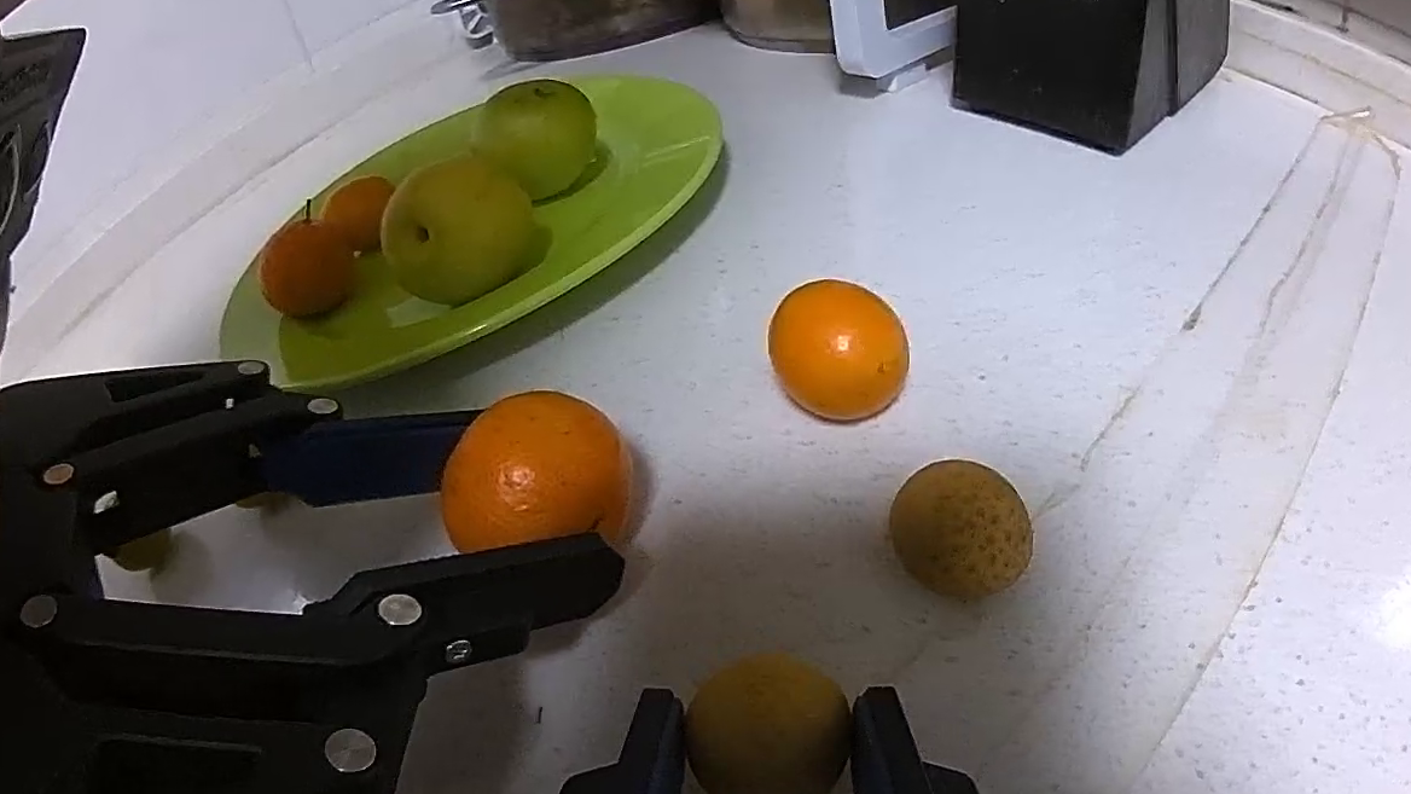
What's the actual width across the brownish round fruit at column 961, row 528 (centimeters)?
The brownish round fruit at column 961, row 528: about 2.7 cm.

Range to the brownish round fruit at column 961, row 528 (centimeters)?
Its depth is about 13.4 cm.

